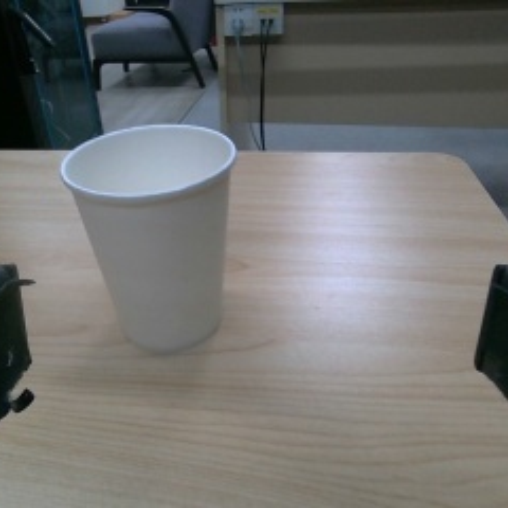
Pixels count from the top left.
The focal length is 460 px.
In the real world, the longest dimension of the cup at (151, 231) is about 10.8 cm.
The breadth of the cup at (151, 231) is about 6.0 cm.
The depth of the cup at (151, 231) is 17.7 cm.
